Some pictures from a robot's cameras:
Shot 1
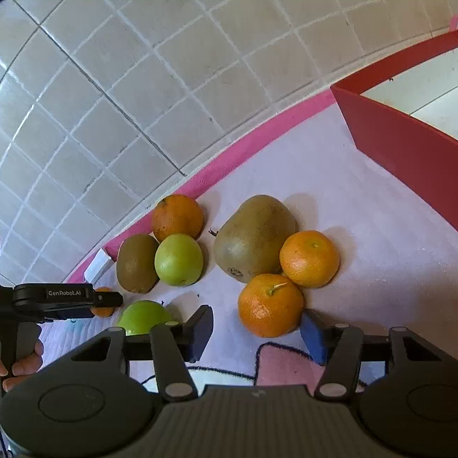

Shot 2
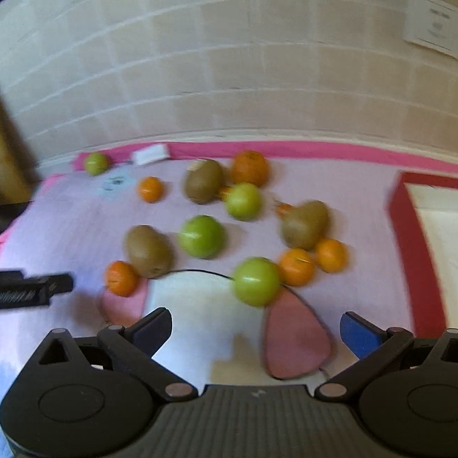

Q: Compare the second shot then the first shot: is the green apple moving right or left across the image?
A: left
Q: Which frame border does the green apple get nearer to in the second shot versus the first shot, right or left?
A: right
